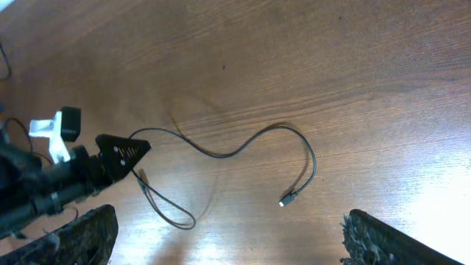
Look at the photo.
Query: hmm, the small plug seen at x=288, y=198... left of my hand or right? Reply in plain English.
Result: Aligning the TCP with the small plug seen at x=288, y=198 requires a shift to the right.
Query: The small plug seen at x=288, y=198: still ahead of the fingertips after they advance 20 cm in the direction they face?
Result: yes
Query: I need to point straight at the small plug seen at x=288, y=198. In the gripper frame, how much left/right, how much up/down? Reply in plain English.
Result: In the gripper's own frame, pointing the fingers straight at the small plug seen at x=288, y=198 calls for a shift of 9.3 cm to the right and 20.0 cm down.
